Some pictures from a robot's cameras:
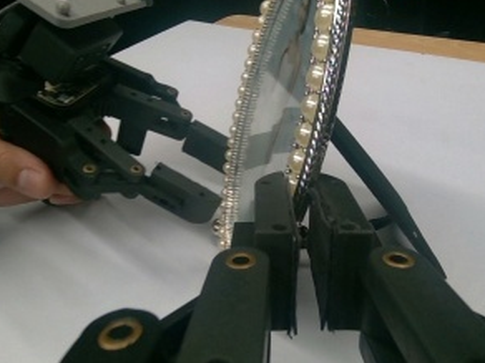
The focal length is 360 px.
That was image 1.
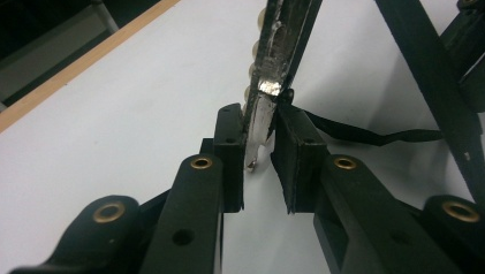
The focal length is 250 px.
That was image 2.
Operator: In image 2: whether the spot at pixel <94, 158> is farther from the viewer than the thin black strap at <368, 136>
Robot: Yep.
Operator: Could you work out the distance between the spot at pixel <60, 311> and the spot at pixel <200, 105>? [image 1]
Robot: Roughly 23.3 centimeters.
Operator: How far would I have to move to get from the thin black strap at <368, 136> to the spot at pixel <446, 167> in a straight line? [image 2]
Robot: Roughly 4.3 centimeters in a straight line.
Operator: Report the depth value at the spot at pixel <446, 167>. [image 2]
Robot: Depth: 13.8 centimeters.
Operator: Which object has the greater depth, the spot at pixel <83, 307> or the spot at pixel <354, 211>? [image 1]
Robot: The spot at pixel <83, 307> is more distant.
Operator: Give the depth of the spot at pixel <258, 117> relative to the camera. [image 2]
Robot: 9.7 centimeters or so.
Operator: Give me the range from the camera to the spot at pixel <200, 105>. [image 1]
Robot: Approximately 37.9 centimeters.
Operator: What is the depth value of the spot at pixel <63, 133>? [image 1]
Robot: The camera is 20.0 centimeters from the spot at pixel <63, 133>.
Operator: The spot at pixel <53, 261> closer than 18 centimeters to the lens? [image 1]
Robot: Nope.
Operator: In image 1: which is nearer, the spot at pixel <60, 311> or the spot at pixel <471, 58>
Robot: Should be the spot at pixel <60, 311>.
